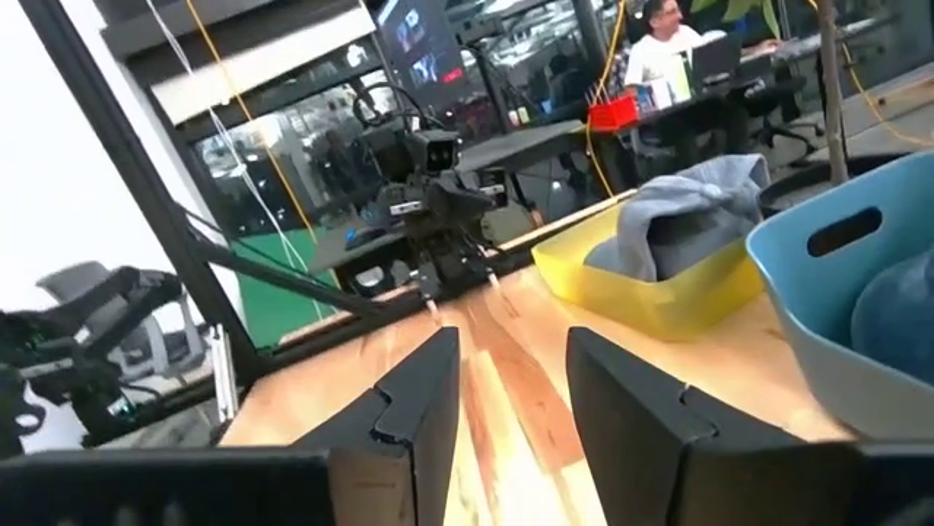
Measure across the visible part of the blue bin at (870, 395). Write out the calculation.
Physical size: about 15.4 cm
Edge pixels: (840, 186), (840, 421)
Size in pixels = 421 - 186 = 235 px
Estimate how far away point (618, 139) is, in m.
2.716
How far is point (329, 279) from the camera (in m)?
1.173
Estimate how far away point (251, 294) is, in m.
3.265
